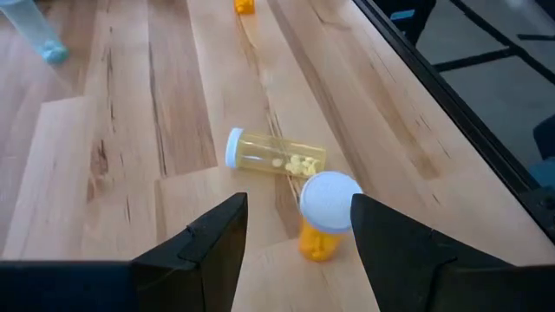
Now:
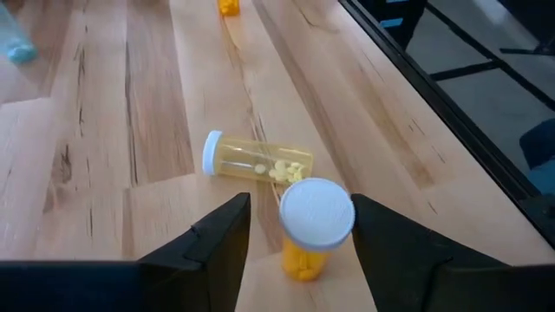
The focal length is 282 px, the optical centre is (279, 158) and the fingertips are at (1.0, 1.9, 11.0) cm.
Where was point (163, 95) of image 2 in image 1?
[185, 93]
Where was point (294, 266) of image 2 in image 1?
[309, 247]
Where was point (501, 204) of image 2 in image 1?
[502, 197]
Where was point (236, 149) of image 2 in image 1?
[255, 145]
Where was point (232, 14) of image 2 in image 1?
[248, 12]
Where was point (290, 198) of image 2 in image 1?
[309, 189]
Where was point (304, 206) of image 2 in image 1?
[321, 196]
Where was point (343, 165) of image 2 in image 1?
[354, 159]
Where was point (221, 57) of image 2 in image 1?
[238, 56]
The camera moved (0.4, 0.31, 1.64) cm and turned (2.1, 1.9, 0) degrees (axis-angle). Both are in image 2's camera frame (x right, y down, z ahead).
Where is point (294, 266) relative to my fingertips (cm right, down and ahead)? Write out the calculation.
Match in image 1: (309, 247)
Lens distortion: small
With the camera's turn undone = (309, 247) rotated by (-2.1, -1.9, 0) degrees = (300, 258)
Parallax in y = 258 − 266 = -8 px, too small to triangulate
Depth by eye ≈ 13.5 cm
Right of the camera = (x − centre x) × depth ÷ focal length = (294 − 279) × 13.5 ÷ 282 = 0.7 cm
Down from the camera = (y − centre y) × depth ÷ focal length = (266 − 158) × 13.5 ÷ 282 = 5.2 cm
Offset = (right, down, depth) − fingertips = (0.7, 5.2, 13.5) − (1.0, 1.9, 11.0) = (-0.3, 3.3, 2.5) cm
Between the fingers? no
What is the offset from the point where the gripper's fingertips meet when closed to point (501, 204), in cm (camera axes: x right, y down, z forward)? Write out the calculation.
Match in image 1: (502, 197)
Lens distortion: small
With the camera's turn undone = (502, 197) rotated by (-2.1, -1.9, 0) degrees = (488, 206)
Parallax in x = 488 − 501 = -13 px
Pixels from centre = 488 − 279 = 209 px
Depth = (focal length × move right − pixels from centre × move ahead) ÷ parallax = (282 × 0.4 − 209 × 1.64) ÷ (-13) = (112.8 − 342.76) ÷ (-13) = -229.96 ÷ (-13) = 17.7 cm
Right of the camera ≈ 14.2 cm
Down from the camera ≈ 3.0 cm
Offset = (right, down, depth) − fingertips = (14.2, 3.0, 17.7) − (1.0, 1.9, 11.0) = (13.2, 1.1, 6.7) cm
Between the fingers? no
